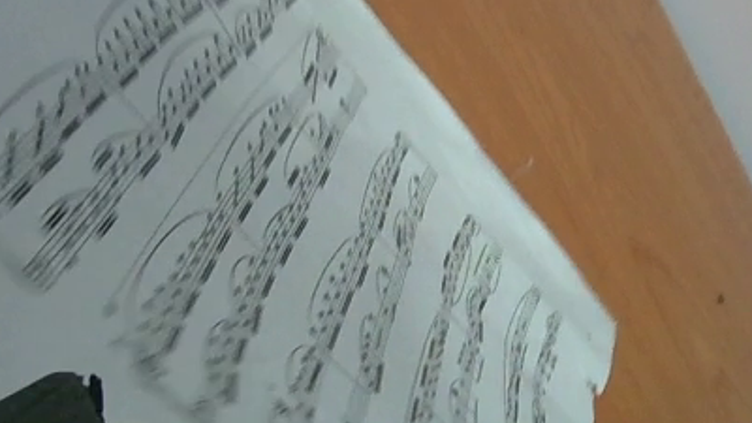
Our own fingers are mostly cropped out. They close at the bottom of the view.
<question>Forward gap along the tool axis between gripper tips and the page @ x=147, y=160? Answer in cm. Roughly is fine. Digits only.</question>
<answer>11</answer>
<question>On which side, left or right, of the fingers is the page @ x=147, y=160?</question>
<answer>left</answer>
